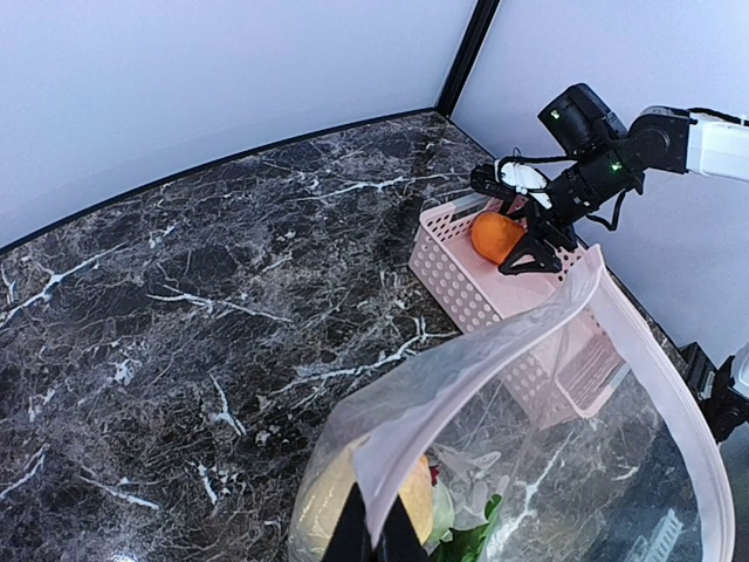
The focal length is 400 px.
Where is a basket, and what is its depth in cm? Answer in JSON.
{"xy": [474, 293], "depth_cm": 42.4}
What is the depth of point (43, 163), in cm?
38.1
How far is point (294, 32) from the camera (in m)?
0.49
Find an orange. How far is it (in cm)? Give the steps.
Position in the image: (495, 234)
Opposite edges: (481, 254), (506, 217)
Span in the image = √((506 − 481)² + (254 − 217)²) = 45 px
Physical span ≈ 5.9 cm
Distance = focal length × physical span ÷ span in the image = 400 × 5.9 ÷ 45 = 52.4 cm
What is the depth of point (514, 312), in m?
0.51
